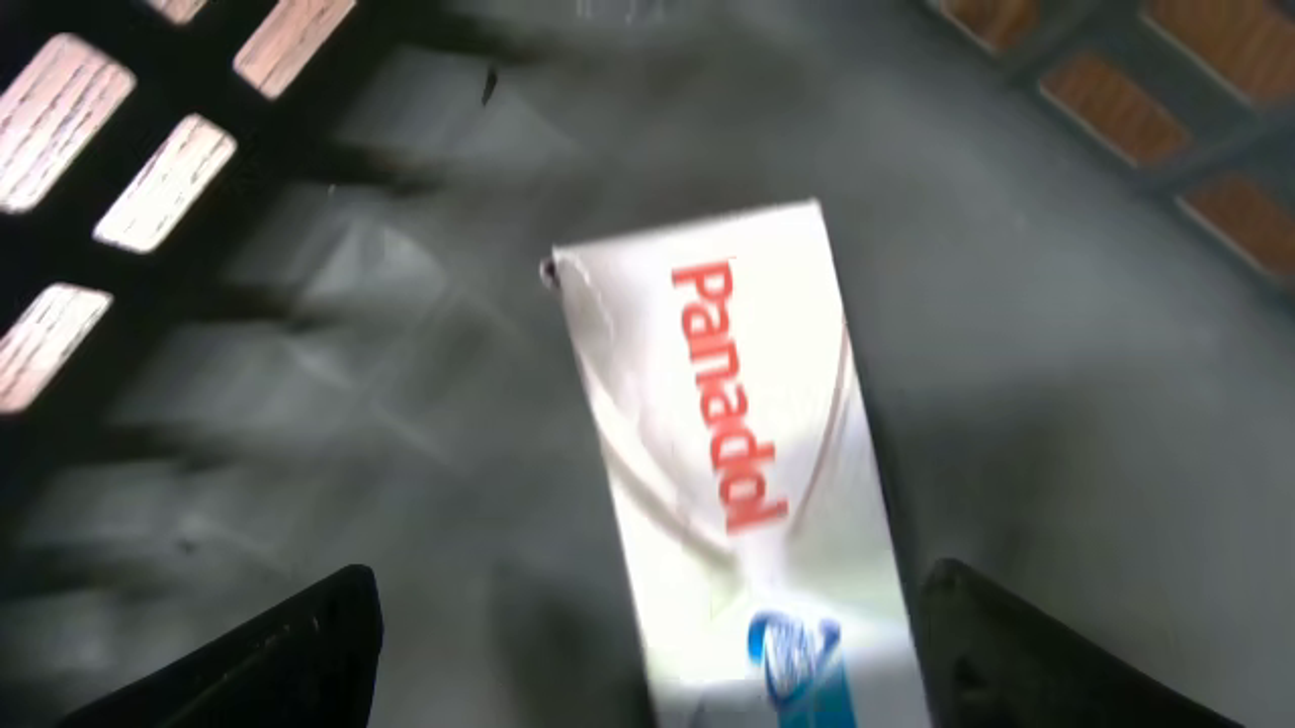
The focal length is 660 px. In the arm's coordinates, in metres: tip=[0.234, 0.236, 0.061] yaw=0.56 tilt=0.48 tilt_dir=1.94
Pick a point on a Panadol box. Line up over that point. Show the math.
Panadol box: at (739, 466)
Spot straight below the gripper: (629, 530)
Gap right in the picture ≈ 0.023 m
Gap up in the picture ≈ 0.014 m
Picture right, in the arm's axes = (cos(yaw), sin(yaw)) = (cos(0.56), sin(0.56)) = (0.847, 0.531)
Picture up, in the arm's axes = (-sin(yaw), cos(yaw)) = (-0.531, 0.847)
Move = gap right × picture right + gap up × picture up = 0.023 × (0.847, 0.531) + 0.014 × (-0.531, 0.847) = (0.012, 0.024) m
New position = tip + move = (0.234, 0.236) + (0.012, 0.024) = (0.246, 0.260) m
Length of the move = √(0.012² + 0.024²) = 0.027 m
Lined up before moving (within 0.02 m)? 0.027 ≥ 0.02, so no
